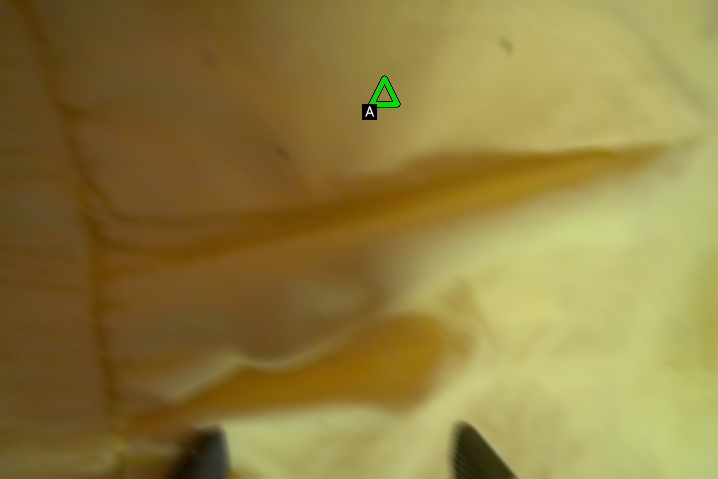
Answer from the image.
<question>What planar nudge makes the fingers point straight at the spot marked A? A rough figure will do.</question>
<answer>right: 0.01 meters and up: 0.08 meters</answer>
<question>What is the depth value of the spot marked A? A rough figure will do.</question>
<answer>approx. 0.08 meters</answer>
